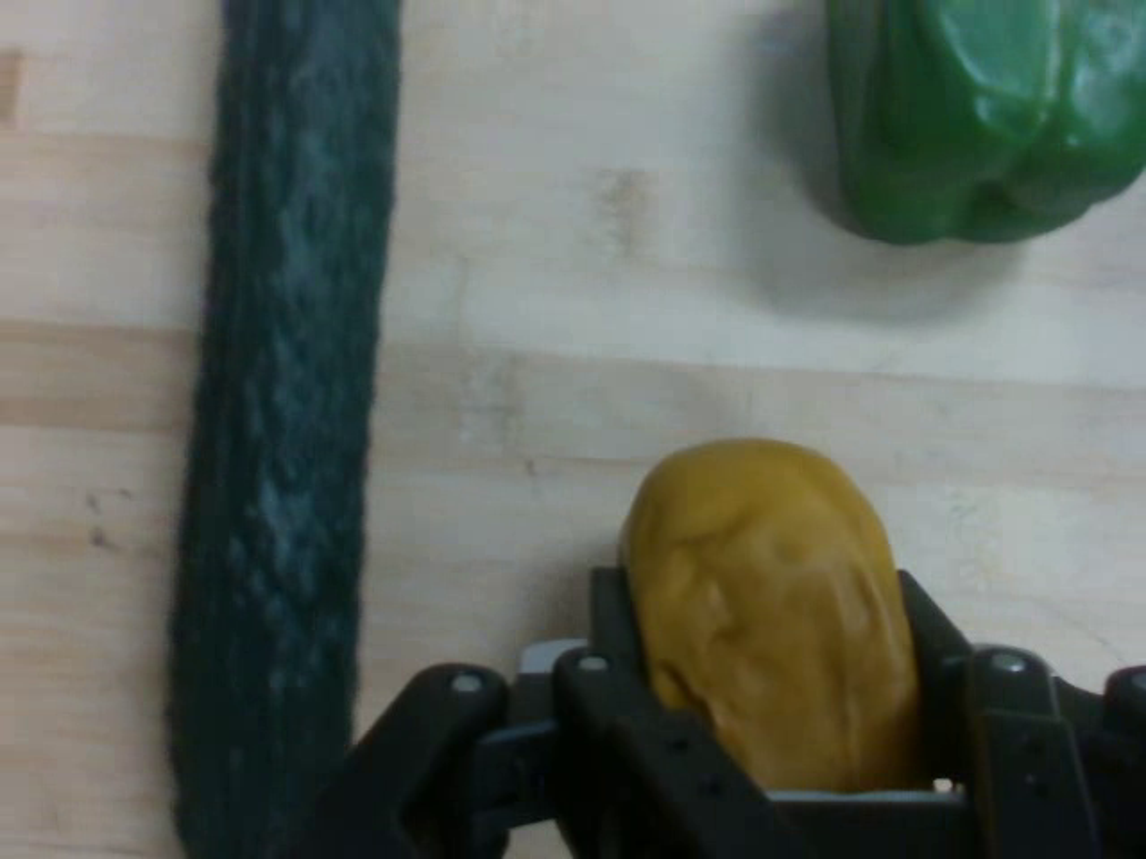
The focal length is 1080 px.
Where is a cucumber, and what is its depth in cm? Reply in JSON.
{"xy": [264, 616], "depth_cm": 19.7}
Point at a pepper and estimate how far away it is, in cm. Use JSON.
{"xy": [992, 115], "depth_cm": 19.8}
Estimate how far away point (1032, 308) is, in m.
0.25
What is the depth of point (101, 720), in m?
0.23
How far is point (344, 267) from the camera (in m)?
0.22
